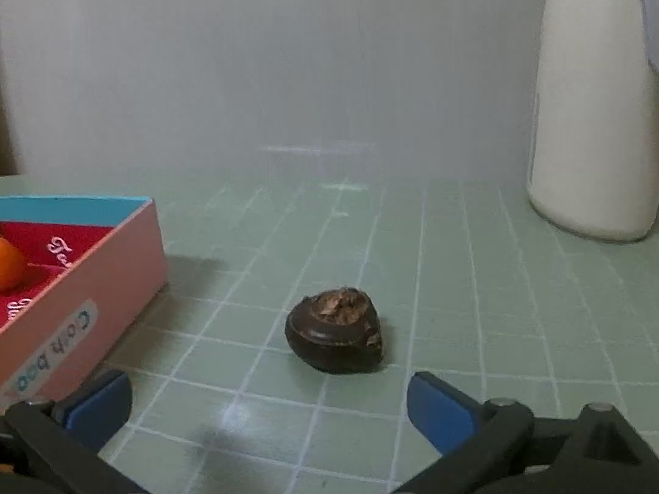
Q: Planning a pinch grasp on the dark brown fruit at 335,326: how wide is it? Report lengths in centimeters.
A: 4.3 cm
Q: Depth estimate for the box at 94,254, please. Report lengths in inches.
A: 8.2 in
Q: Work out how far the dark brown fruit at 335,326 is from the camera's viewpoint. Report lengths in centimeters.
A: 19.8 cm
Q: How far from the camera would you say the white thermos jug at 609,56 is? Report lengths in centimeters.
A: 22.3 cm
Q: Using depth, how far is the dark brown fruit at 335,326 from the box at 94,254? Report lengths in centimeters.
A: 11.8 cm
